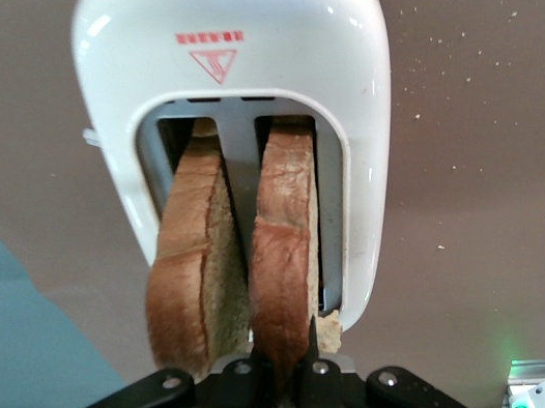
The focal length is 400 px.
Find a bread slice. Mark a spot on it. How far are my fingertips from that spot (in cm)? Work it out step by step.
Where the fingertips would meet: at (289, 336), depth ≈ 16.4 cm
Bread slice: at (284, 260), depth ≈ 13.4 cm
Ahead = object depth - fingertip depth = 13.4 - 16.4 = -3.0 cm
Right of the fingertips ≈ 0.0 cm
Down from the fingertips ≈ -3.7 cm
Distance = √(ahead² + right² + down²) = √((-3.0)² + 0.0² + (-3.7)²) = 4.8 cm
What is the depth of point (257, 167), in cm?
18.1
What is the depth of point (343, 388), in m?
0.112
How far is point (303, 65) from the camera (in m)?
0.147
